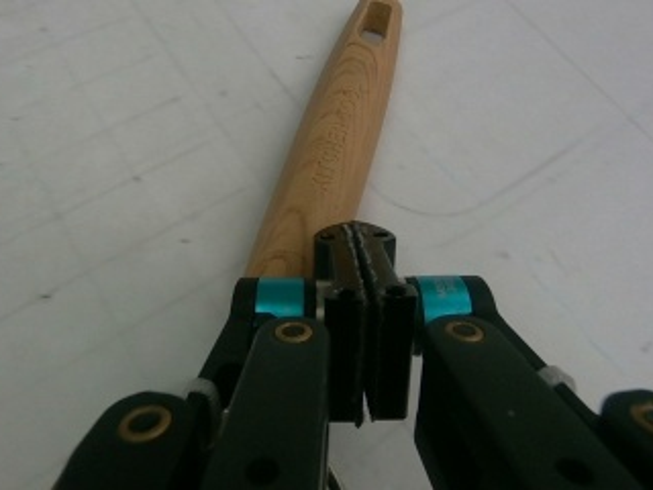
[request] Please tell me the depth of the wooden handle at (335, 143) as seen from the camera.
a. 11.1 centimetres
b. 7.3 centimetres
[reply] a.
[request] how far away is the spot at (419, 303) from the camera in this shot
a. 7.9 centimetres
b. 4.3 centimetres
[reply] a.
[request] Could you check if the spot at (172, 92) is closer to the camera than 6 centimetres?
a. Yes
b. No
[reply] b.
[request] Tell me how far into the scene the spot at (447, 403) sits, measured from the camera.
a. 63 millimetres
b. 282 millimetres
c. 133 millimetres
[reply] a.
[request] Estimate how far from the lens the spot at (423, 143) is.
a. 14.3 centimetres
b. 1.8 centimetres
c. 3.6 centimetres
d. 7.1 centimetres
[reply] a.
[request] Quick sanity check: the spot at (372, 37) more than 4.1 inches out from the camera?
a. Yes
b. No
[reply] a.
